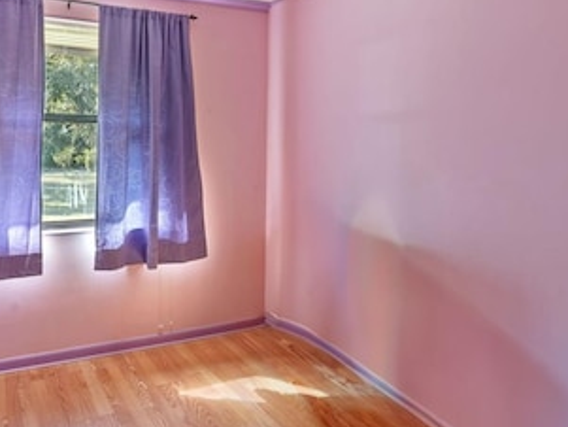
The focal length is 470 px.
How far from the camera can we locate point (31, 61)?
2.51m

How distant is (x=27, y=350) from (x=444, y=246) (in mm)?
2394

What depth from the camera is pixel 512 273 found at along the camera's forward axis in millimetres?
1983

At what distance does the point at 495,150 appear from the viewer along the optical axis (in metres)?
1.99

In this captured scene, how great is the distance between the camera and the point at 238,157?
11.1 feet

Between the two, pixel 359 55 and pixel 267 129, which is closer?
pixel 359 55

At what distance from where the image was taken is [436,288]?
2326 mm

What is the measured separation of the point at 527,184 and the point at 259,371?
1814mm

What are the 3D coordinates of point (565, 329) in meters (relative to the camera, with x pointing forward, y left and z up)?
(1.84, -0.97, -0.38)

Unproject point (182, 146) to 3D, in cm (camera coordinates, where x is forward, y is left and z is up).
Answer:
(305, 69, 46)

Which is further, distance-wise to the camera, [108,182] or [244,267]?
[244,267]

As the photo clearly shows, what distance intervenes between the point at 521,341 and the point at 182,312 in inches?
81.8

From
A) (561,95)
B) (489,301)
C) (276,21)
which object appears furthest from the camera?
(276,21)

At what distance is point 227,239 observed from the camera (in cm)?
342

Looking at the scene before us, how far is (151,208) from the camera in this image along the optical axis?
9.76 feet

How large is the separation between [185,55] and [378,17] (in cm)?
126

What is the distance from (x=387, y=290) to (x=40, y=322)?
2019 millimetres

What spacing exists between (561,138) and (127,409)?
228cm

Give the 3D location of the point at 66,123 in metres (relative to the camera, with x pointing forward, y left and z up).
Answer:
(2.82, 1.38, 0.58)

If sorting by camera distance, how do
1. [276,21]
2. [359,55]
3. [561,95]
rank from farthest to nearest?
[276,21] > [359,55] > [561,95]

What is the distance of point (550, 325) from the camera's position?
188cm

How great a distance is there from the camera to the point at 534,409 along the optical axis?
6.47 ft

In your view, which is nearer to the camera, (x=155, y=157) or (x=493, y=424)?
(x=493, y=424)
